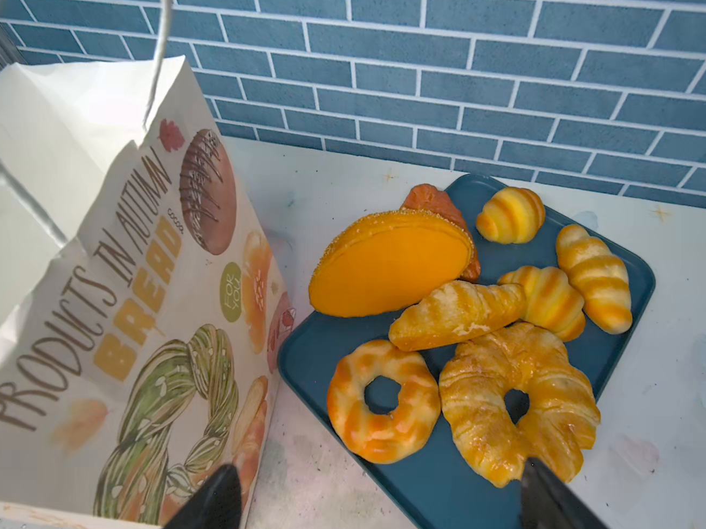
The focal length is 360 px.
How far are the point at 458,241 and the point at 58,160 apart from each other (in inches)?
12.67

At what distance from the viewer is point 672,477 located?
30.5 cm

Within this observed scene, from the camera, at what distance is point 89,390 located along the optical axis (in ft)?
0.488

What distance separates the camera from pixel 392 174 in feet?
1.837

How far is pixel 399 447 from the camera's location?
313mm

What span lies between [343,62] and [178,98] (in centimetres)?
35.9

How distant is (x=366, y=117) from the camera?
0.562 m

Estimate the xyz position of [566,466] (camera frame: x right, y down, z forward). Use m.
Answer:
(0.171, 0.152, 0.280)

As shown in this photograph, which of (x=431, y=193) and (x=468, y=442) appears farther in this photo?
(x=431, y=193)

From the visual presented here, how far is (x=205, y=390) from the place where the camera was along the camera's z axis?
233 millimetres

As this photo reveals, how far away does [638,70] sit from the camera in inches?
16.10

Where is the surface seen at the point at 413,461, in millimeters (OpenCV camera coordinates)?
(56, 168, 327)

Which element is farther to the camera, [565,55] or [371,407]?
[565,55]

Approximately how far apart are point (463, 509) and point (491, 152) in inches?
17.42

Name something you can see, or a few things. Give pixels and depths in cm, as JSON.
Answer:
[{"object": "tray", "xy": [441, 499], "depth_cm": 30.8}]

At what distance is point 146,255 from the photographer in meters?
0.182

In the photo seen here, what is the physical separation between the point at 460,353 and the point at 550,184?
1.130 ft

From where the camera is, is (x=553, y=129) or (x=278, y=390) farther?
(x=553, y=129)
